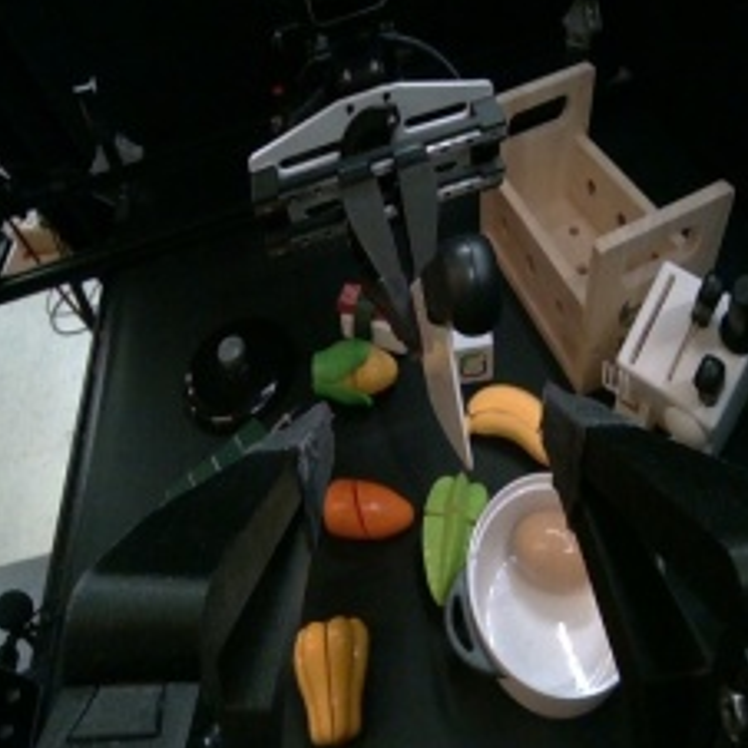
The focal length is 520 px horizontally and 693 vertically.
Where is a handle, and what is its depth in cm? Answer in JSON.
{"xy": [461, 633], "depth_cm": 36.6}
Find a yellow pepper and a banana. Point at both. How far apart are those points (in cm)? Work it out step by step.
Yellow pepper: at (329, 660), depth ≈ 35.9 cm
Banana: at (504, 412), depth ≈ 46.3 cm
Difference in the image plane ≈ 18.4 cm
Depth difference = 46.3 − 35.9 = 10.4 cm
Distance = √(difference in the image plane² + depth difference²) = √(18.4² + 10.4²) = 21.1 cm
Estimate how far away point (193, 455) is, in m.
0.51
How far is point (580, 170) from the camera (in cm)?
58.2
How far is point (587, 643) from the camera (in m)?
0.36
